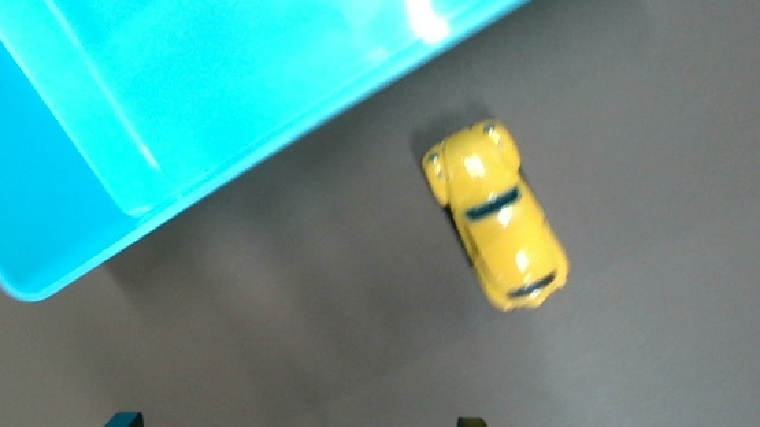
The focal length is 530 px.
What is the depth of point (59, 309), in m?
0.349
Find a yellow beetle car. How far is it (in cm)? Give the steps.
Position in the image: (496, 215)
Edge pixels: (457, 133), (542, 303)
Span in the image = sqrt((542 - 457)^2 + (303 - 133)^2) = 190 px
True span ≈ 10.1 cm
Distance from the camera = focal length * true span / span in the image = 530 * 10.1 / 190 = 28.2 cm
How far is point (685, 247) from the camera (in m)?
0.298
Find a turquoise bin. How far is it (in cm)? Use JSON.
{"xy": [56, 186], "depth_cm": 28.9}
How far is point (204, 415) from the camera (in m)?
0.362
